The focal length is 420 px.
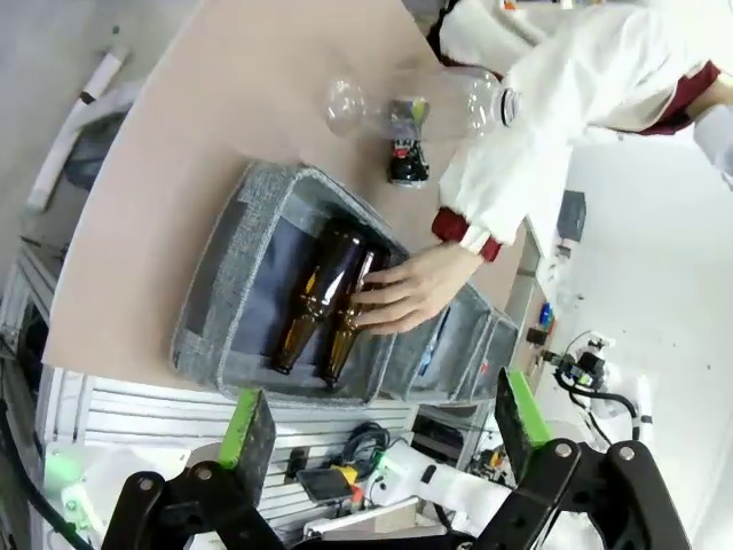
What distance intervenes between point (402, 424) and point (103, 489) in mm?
916

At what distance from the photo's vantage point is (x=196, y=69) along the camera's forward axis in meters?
0.33

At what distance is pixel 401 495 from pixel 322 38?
3.553 ft

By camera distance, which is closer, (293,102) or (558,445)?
(558,445)

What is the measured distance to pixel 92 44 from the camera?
2.666ft

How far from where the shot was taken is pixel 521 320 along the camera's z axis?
6.581 feet

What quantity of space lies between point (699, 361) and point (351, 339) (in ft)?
10.95

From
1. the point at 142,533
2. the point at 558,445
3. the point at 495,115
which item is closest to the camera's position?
the point at 142,533

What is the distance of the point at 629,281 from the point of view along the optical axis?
2911mm

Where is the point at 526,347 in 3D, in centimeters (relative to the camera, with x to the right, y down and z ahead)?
(89.9, 37.3, 220.4)

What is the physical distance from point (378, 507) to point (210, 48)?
1185mm

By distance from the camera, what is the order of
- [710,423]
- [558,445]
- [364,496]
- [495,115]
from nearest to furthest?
[558,445] → [495,115] → [364,496] → [710,423]

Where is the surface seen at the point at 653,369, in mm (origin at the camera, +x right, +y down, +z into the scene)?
(2273, 698, 2697)

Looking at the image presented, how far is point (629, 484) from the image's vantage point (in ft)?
0.25

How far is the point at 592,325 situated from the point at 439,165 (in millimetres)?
2919

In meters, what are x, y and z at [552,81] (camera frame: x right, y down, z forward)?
(0.234, -0.250, 0.445)

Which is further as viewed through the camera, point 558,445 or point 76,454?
point 76,454

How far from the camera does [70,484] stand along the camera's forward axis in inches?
15.95

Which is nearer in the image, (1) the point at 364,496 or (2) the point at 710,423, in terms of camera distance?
(1) the point at 364,496

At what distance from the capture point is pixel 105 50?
844 millimetres

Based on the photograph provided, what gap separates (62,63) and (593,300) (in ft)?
11.73

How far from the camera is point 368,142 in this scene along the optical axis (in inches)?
21.73

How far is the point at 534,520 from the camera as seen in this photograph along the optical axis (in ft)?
0.23
